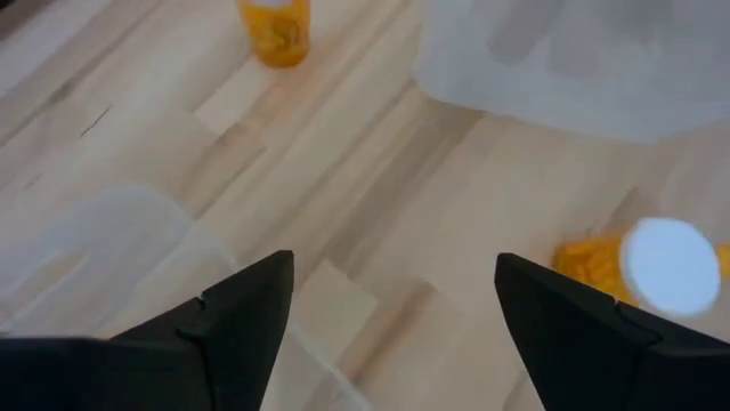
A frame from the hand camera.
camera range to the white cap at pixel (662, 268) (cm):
17
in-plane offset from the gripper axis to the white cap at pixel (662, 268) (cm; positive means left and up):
[-12, -3]
